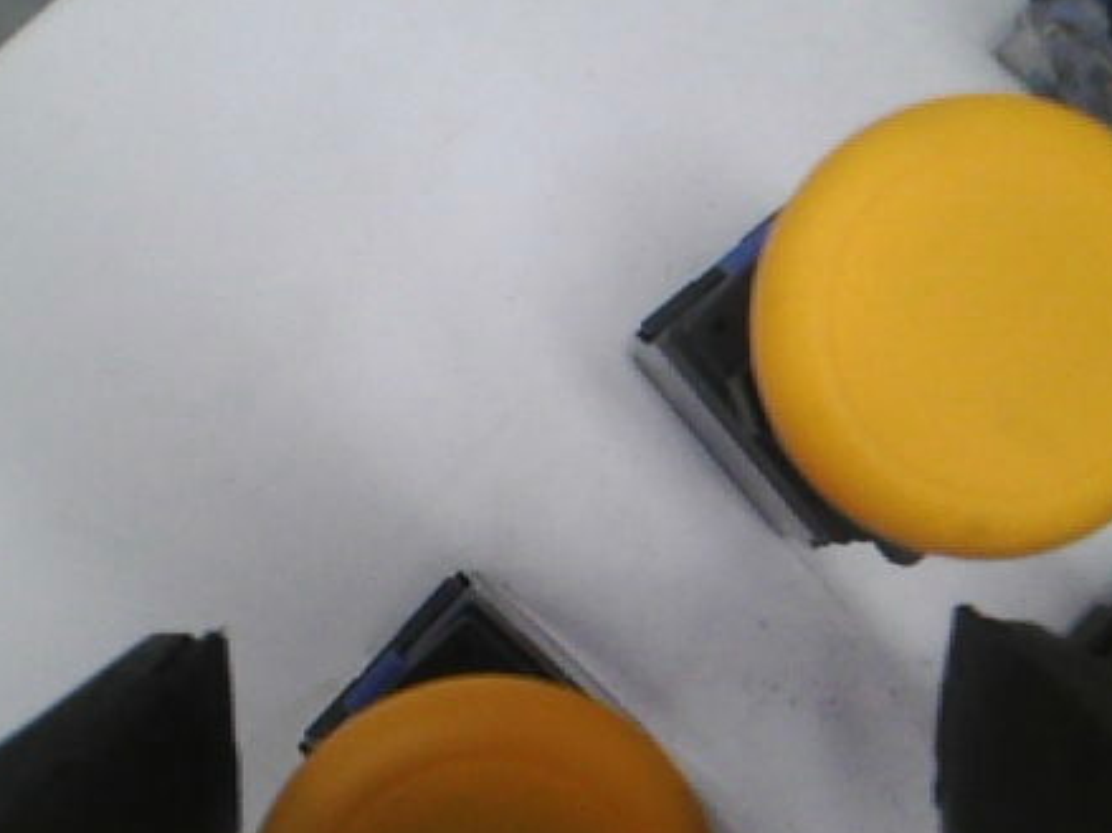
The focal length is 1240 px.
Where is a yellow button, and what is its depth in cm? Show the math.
Position in the image: (981, 320)
Opposite edges: (981, 97), (981, 555)
Apparent span = 555 - 97 = 458 px
Actual span ~ 3.8 cm
Distance = focal length * actual span / apparent span = 1240 * 3.8 / 458 = 10.3 cm
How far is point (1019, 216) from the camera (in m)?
0.101
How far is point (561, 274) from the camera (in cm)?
17.5
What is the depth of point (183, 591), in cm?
16.9
